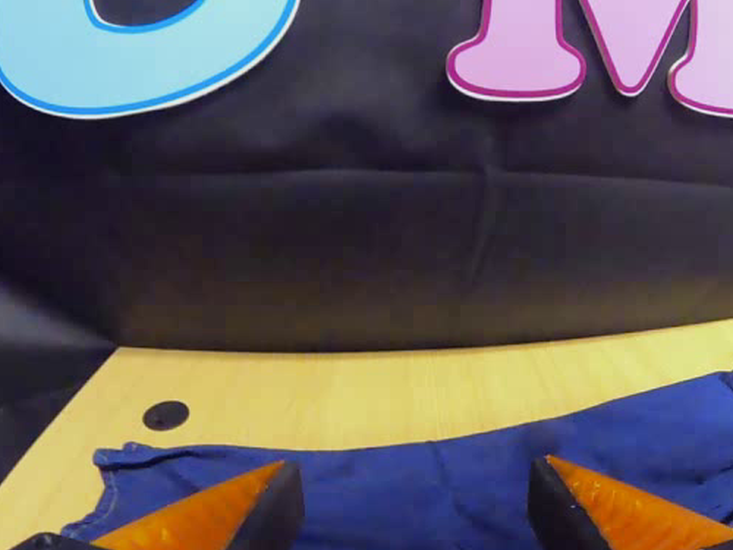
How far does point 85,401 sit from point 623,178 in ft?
2.21

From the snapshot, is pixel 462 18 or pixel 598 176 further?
pixel 598 176

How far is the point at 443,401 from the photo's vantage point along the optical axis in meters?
0.48

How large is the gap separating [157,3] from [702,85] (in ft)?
1.61

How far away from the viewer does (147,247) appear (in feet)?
1.44

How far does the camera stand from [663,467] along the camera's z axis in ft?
1.12

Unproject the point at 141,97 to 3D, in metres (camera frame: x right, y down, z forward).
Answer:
(-0.185, -0.157, 0.322)

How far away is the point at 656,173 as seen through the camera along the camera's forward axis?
0.39m

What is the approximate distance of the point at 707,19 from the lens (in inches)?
11.46

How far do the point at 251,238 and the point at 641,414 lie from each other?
1.431ft

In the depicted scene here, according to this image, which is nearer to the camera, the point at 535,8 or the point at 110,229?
the point at 535,8

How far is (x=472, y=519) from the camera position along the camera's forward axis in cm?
33.6

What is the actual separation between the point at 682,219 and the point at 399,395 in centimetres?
38.1

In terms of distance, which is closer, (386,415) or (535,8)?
(535,8)

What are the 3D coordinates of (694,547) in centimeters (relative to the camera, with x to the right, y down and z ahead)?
(7.4, 7.5, 7.2)

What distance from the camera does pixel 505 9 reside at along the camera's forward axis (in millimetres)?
302

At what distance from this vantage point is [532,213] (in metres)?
0.41
